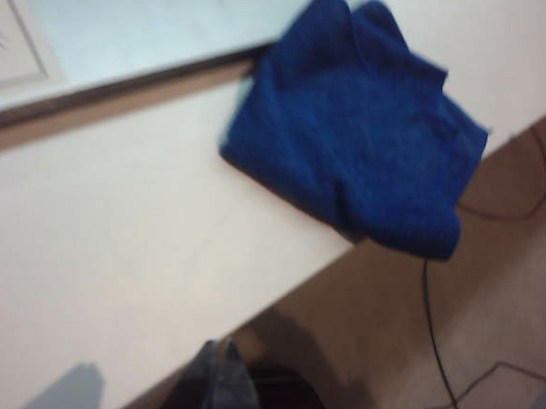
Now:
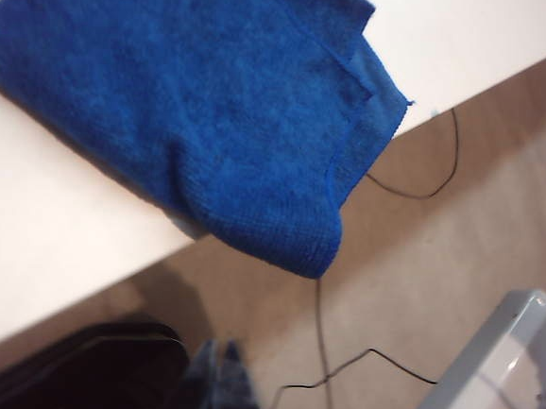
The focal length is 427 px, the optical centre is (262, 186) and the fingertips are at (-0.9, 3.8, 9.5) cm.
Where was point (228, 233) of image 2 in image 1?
[381, 233]
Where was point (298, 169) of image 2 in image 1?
[415, 190]
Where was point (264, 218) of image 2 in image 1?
[403, 221]
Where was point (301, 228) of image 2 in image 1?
[430, 224]
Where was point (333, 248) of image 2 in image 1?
[456, 236]
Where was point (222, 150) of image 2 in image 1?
[364, 183]
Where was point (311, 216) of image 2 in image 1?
[435, 216]
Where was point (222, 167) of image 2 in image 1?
[367, 193]
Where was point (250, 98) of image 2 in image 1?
[374, 148]
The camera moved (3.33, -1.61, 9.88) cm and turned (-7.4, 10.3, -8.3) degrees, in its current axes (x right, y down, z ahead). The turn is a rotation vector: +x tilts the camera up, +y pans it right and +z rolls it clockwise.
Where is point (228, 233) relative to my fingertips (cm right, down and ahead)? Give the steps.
Match in image 1: (381, 233)
Lens distortion: small
Without the rotation = (381, 233) rotated by (7.4, -10.3, 8.3) degrees = (297, 188)
Shift in x = 297 − 228 = 69 px
Pixels from centre = 297 − 262 = 35 px
Depth = (focal length × move right − pixels from centre × move ahead) ÷ shift = (427 × 3.33 − 35 × 9.88) ÷ 69 = (1421.91 − 345.8) ÷ 69 = 1076.11 ÷ 69 = 15.6 cm
Right of the camera = (x − centre x) × depth ÷ focal length = (228 − 262) × 15.6 ÷ 427 = -1.2 cm
Down from the camera = (y − centre y) × depth ÷ focal length = (233 − 186) × 15.6 ÷ 427 = 1.7 cm
Offset = (right, down, depth) − fingertips = (-1.2, 1.7, 15.6) − (-0.9, 3.8, 9.5) = (-0.3, -2.1, 6.1) cm
Between the fingers? no
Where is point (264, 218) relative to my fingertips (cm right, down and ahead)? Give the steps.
Match in image 1: (403, 221)
Lens distortion: small
Without the rotation = (403, 221) rotated by (7.4, -10.3, 8.3) degrees = (319, 179)
Shift in x = 319 − 264 = 55 px
Pixels from centre = 319 − 262 = 57 px
Depth = (focal length × move right − pixels from centre × move ahead) ÷ shift = (427 × 3.33 − 57 × 9.88) ÷ 55 = (1421.91 − 563.16) ÷ 55 = 858.75 ÷ 55 = 15.6 cm
Right of the camera = (x − centre x) × depth ÷ focal length = (264 − 262) × 15.6 ÷ 427 = 0.1 cm
Down from the camera = (y − centre y) × depth ÷ focal length = (218 − 186) × 15.6 ÷ 427 = 1.2 cm
Offset = (right, down, depth) − fingertips = (0.1, 1.2, 15.6) − (-0.9, 3.8, 9.5) = (1.0, -2.6, 6.1) cm
Between the fingers? no
